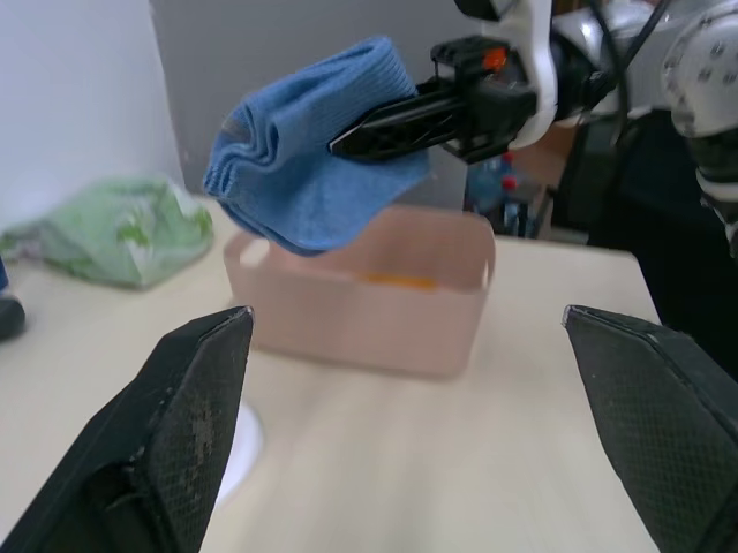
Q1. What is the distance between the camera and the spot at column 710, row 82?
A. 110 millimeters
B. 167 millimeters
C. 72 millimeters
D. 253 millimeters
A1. D

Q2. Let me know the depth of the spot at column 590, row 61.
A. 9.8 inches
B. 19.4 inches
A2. A

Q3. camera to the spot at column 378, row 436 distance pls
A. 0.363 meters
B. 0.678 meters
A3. A

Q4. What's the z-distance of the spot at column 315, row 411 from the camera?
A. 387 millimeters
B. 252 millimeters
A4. A

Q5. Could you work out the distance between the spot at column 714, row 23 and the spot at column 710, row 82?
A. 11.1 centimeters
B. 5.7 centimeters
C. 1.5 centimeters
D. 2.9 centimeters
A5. D

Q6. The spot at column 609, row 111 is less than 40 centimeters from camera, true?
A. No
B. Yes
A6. B

